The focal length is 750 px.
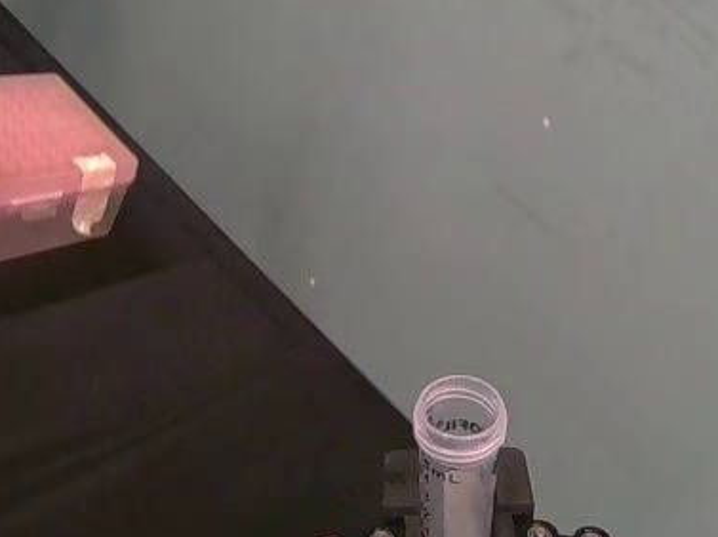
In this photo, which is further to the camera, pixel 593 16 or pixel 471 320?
pixel 471 320

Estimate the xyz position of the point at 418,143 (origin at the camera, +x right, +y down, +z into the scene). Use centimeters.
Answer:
(6.3, -13.4, 79.3)

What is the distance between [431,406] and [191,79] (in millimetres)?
888

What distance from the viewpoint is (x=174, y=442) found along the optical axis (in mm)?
360

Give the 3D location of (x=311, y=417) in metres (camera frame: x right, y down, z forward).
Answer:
(-0.024, 0.078, 0.404)

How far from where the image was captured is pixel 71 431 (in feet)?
1.12

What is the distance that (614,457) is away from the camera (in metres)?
0.77

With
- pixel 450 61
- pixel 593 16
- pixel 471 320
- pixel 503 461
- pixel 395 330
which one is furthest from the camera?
pixel 395 330

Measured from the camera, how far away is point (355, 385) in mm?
433

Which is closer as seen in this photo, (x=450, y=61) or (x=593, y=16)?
(x=593, y=16)

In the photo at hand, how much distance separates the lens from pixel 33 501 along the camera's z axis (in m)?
0.31

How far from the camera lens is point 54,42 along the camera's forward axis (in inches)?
44.29

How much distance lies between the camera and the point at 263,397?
0.40 m

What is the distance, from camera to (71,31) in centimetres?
109.3

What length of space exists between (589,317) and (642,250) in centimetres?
9.2

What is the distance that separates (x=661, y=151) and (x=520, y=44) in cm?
16.7

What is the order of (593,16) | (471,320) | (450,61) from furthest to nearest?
(471,320), (450,61), (593,16)

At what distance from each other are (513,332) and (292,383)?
16.87 inches

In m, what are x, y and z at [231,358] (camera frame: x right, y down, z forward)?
(-0.067, 0.047, 0.409)

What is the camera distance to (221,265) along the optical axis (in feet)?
1.49

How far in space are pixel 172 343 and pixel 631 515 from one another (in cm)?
57.7

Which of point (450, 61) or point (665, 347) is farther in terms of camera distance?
point (450, 61)

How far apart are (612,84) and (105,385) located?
50.1cm
